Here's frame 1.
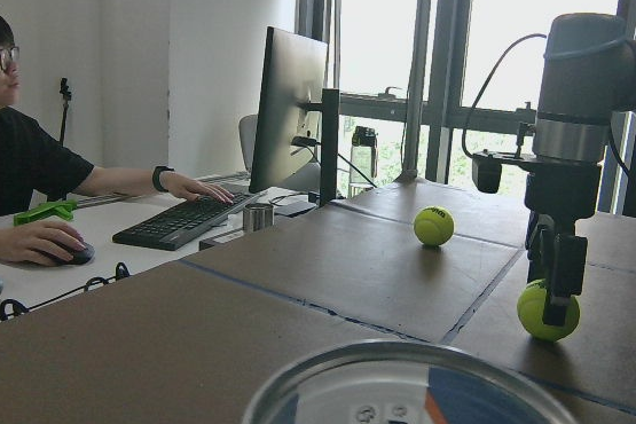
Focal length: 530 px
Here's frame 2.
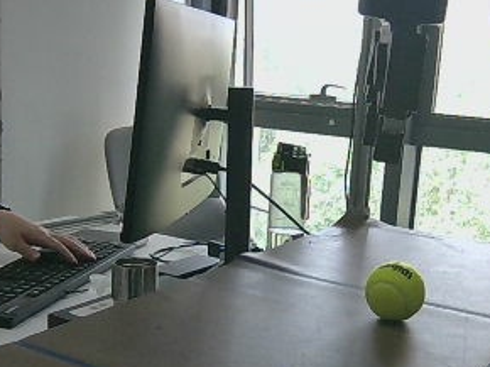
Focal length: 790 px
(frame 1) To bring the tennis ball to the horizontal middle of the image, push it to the left.
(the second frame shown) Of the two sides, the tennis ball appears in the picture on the right.
